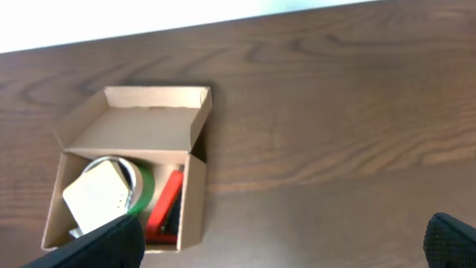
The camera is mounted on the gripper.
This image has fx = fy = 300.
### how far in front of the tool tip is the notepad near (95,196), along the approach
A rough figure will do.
Still 27 centimeters.

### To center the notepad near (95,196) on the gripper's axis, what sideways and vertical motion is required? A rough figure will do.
The in-plane displacement from the gripper axis to the notepad near (95,196) amounts to 27 centimeters left and 19 centimeters down.

